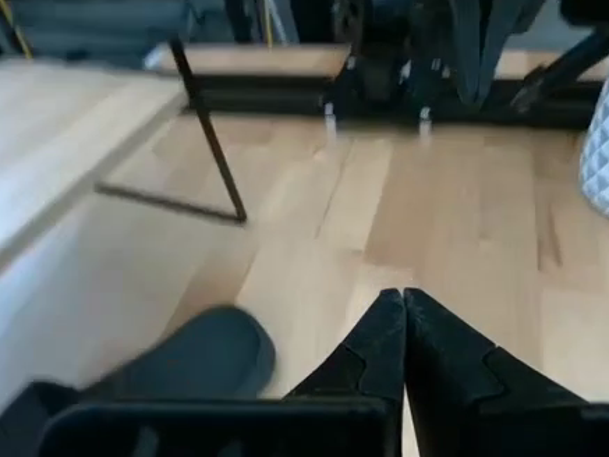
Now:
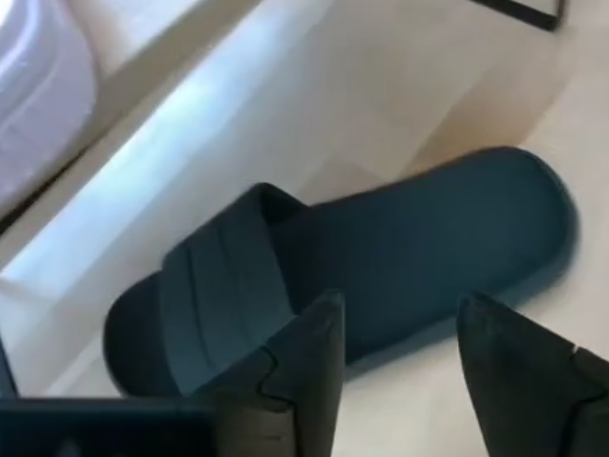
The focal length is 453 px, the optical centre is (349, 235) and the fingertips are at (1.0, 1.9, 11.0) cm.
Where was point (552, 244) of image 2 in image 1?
[253, 357]
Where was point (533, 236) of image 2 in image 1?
[244, 357]
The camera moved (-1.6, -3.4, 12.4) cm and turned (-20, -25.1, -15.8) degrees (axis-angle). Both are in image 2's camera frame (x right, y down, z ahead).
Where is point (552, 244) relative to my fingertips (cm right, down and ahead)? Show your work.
In image 1: (253, 357)
Lens distortion: small
Corrected for the turn = (253, 357) rotated by (20, 25.1, 15.8) degrees = (447, 193)
Shift in x = 447 - 552 = -105 px
Pixels from centre = 447 - 349 = 98 px
Depth = (focal length × move right - pixels from centre × move ahead) / shift = (453 × (-1.6) - 98 × 12.4) / (-105) = (-724.8 - 1215.2) / (-105) = -1940 / (-105) = 18.5 cm
Right of the camera = (x - centre x) × depth / focal length = (552 - 349) × 18.5 / 453 = 8.3 cm
Down from the camera = (y - centre y) × depth / focal length = (244 - 235) × 18.5 / 453 = 0.4 cm
Offset = (right, down, depth) - fingertips = (8.3, 0.4, 18.5) - (1.0, 1.9, 11.0) = (7.3, -1.5, 7.5) cm
Between the fingers? no
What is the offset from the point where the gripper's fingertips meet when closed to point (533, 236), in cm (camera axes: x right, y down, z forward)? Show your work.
In image 1: (244, 357)
Lens distortion: small
Corrected for the turn = (244, 357) rotated by (20, 25.1, 15.8) degrees = (439, 190)
Shift in x = 439 - 533 = -94 px
Pixels from centre = 439 - 349 = 90 px
Depth = (focal length × move right - pixels from centre × move ahead) / shift = (453 × (-1.6) - 90 × 12.4) / (-94) = (-724.8 - 1116) / (-94) = -1840.8 / (-94) = 19.6 cm
Right of the camera = (x - centre x) × depth / focal length = (533 - 349) × 19.6 / 453 = 8.0 cm
Down from the camera = (y - centre y) × depth / focal length = (236 - 235) × 19.6 / 453 = 0.0 cm
Offset = (right, down, depth) - fingertips = (8.0, 0.0, 19.6) - (1.0, 1.9, 11.0) = (7.0, -1.9, 8.6) cm
Between the fingers? no
